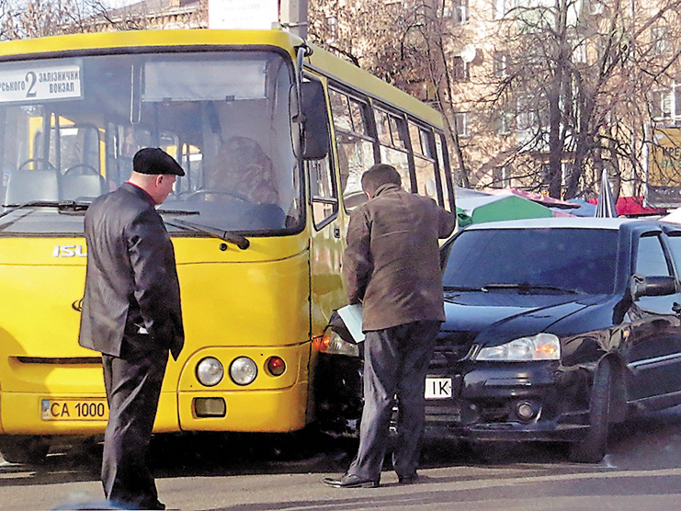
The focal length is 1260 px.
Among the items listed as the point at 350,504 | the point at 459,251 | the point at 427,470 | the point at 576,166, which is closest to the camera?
the point at 350,504

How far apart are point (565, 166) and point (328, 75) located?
1149 inches

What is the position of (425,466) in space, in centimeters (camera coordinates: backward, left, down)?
(-793, -53, 133)

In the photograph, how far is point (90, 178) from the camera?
7.49 metres

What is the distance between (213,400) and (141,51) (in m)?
2.16

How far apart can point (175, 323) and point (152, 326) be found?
0.48 feet

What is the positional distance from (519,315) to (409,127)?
135 inches

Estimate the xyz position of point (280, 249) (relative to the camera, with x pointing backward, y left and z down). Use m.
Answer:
(-7.27, 0.35, -0.03)

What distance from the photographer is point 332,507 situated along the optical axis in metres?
6.47

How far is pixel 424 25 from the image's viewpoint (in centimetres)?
3537

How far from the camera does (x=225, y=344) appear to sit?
7191mm

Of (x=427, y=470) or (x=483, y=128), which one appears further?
(x=483, y=128)

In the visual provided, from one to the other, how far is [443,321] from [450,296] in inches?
56.1

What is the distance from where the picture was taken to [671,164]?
1484 inches

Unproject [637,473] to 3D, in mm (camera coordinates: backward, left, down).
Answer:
(-7485, -1775, 1305)

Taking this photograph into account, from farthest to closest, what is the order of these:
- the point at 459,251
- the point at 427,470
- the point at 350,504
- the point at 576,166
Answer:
1. the point at 576,166
2. the point at 459,251
3. the point at 427,470
4. the point at 350,504

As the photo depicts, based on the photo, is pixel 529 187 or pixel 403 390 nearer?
pixel 403 390

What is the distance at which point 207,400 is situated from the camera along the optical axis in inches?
282

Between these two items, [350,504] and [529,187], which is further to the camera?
[529,187]

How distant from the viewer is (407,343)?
712 cm

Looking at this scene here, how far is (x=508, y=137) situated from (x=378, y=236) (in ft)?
103

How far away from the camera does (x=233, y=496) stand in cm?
684

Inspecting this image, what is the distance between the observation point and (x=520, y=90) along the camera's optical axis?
33834 mm
